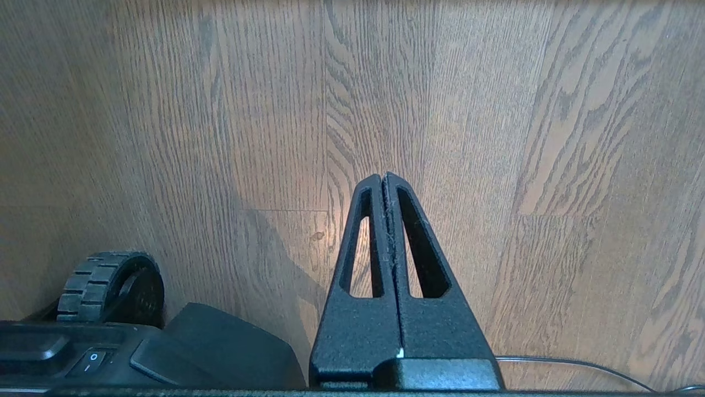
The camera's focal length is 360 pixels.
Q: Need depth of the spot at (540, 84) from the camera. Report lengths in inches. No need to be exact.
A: 16 in
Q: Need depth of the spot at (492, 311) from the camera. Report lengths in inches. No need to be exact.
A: 21 in
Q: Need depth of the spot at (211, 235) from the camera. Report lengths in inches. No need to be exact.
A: 20 in
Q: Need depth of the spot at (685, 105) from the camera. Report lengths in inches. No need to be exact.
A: 17 in
